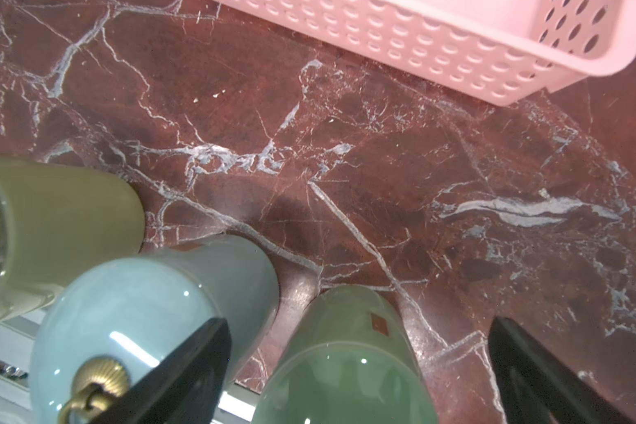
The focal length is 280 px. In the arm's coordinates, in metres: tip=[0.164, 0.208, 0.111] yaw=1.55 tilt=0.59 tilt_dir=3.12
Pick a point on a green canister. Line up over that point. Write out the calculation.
Green canister: at (346, 375)
Going straight down, the gripper lands at: (359, 270)
Error right in the image ≈ -0.006 m
Error up in the image ≈ -0.022 m
Image right, in the arm's axes = (cos(yaw), sin(yaw)) = (cos(1.55), sin(1.55)) = (0.021, 1.000)
Image up, in the arm's axes = (-sin(yaw), cos(yaw)) = (-1.000, 0.021)
Move = error right × image right + error up × image up = -0.006 × (0.021, 1.000) + (-0.022) × (-1.000, 0.021) = (0.022, -0.006) m
Goal = tip + move = (0.164, 0.208) + (0.022, -0.006) = (0.186, 0.202) m
Length of the move = √(0.022² + (-0.006)²) = 0.023 m
Lined up before moving (within 0.02 m)? 0.023 ≥ 0.02, so no
